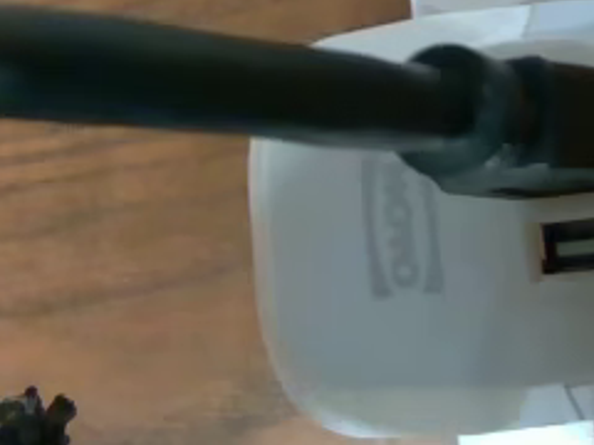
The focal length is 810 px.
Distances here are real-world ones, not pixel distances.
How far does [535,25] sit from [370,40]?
0.021 metres

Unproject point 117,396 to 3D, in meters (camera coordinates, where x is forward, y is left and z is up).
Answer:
(0.185, 0.037, -0.037)

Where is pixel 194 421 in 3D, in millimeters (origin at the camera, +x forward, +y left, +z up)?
(175, 20, -41)

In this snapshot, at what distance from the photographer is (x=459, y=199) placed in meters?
0.085

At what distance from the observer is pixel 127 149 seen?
184 millimetres

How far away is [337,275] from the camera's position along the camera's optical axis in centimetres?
9.3

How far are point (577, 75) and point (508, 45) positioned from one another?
0.098 feet

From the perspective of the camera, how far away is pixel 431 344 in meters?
0.087

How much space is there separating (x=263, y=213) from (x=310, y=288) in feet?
0.038

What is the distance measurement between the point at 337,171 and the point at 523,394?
0.105 ft

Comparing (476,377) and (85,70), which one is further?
(476,377)

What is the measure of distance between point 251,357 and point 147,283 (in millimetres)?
30

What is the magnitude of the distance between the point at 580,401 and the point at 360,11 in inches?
3.80

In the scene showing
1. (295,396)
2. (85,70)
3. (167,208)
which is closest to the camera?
(85,70)

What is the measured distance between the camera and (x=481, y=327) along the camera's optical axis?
0.084m

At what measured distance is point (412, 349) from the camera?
0.088 m

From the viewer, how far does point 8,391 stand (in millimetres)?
201

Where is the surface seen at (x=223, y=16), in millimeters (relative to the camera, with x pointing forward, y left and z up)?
(171, 15, 44)

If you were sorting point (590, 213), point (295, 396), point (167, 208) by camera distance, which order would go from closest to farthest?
point (590, 213)
point (295, 396)
point (167, 208)

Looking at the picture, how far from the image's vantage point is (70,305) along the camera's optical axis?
0.192m

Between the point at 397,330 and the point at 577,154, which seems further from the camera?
the point at 397,330

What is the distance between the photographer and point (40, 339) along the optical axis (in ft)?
0.644
